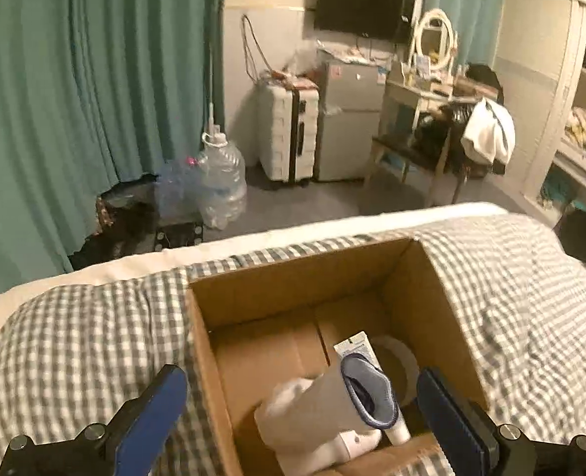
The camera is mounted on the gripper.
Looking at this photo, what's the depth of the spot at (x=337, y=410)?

18.0cm

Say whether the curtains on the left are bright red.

No, they're green.

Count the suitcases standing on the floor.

There is one suitcase standing on the floor.

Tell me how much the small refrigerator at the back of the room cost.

I can't tell what the refrigerator cost from a photo.

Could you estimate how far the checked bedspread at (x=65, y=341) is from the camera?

26.3cm

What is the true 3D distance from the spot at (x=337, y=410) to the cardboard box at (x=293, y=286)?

13.0cm

